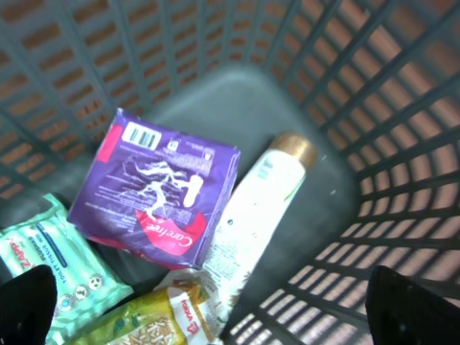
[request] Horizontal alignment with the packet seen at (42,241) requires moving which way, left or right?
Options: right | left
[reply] left
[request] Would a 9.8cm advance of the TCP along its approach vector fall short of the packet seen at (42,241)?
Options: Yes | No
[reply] Yes
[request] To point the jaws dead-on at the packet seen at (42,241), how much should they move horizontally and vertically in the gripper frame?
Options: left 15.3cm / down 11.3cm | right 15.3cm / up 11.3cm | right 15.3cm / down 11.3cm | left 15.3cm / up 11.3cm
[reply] left 15.3cm / down 11.3cm
